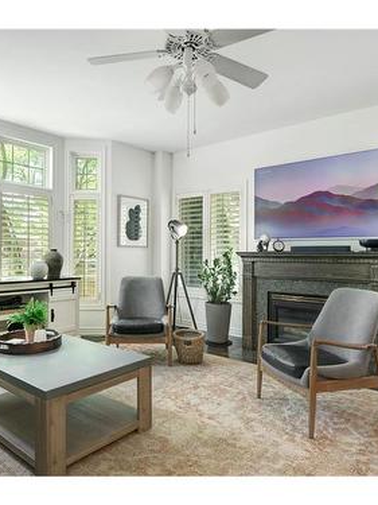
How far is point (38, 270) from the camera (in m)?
4.338
